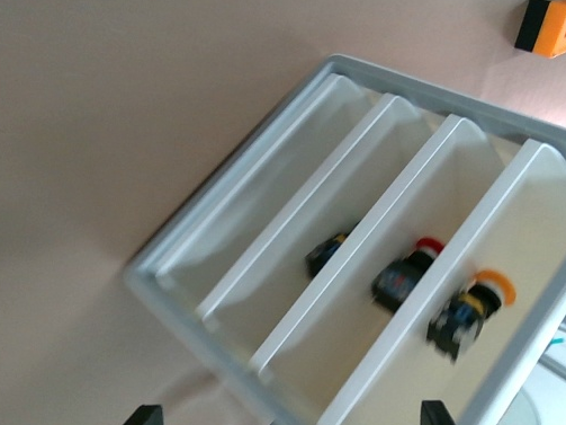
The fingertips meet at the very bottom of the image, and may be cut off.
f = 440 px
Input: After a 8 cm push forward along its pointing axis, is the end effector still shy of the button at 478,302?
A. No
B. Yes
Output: B
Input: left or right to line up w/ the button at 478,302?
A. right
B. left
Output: A
